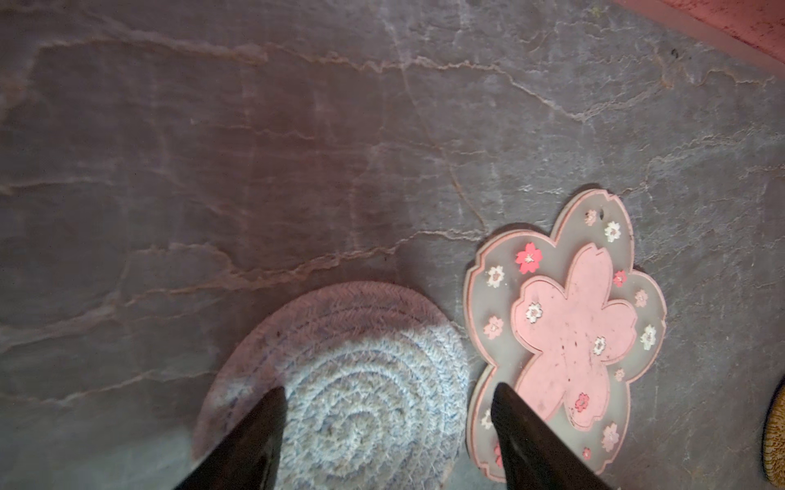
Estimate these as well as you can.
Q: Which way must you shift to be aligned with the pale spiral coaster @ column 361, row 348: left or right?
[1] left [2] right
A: 1
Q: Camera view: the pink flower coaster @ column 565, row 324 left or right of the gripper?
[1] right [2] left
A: 1
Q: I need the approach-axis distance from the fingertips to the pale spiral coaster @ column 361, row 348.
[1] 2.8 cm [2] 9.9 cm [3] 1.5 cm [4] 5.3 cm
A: 3
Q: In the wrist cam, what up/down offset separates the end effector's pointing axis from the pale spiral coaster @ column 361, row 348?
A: Up: 0.7 cm.
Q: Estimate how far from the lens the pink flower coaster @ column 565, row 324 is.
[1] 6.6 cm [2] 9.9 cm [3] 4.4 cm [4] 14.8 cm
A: 4
